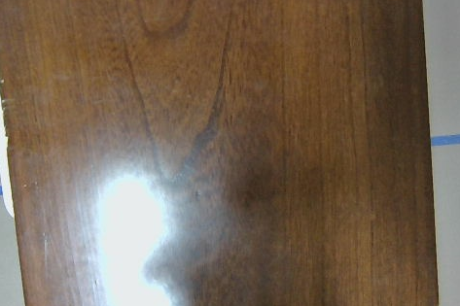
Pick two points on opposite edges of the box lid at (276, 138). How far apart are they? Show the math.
Physical size ≈ 25.9 cm
Endpoints: (8, 156), (428, 129)
Apparent size = √((428 - 8)² + (156 - 129)²) = 421 px
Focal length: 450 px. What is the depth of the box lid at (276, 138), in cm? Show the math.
Distance from the camera = focal length · physical size / apparent size = 450 · 25.9 / 421 = 27.7 cm
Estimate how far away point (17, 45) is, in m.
0.275
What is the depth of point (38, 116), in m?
0.278
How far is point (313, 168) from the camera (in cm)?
27.8
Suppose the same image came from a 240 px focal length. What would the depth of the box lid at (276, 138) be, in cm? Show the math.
Distance from the camera = focal length · physical size / apparent size = 240 · 25.9 / 421 = 14.8 cm
